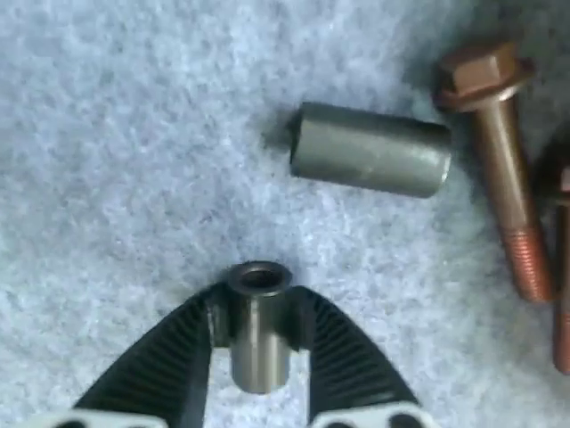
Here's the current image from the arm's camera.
The distance from the camera to the held sleeve at (258, 352) is 0.110m.
The distance from the camera to the spot at (273, 286) is 0.107m.
The distance between the lens and the spot at (264, 175) is 0.108m.
The distance from the camera to the spot at (479, 128) is 0.101m.
A straight line from the spot at (273, 286) to the spot at (522, 313) would be 0.084m long.
From the lens, the spot at (522, 313) is about 0.131m away.
The camera is separated from the spot at (312, 336) by 0.098m.
Between the spot at (311, 41) and the spot at (375, 230), the one more in the foreground is the spot at (311, 41).
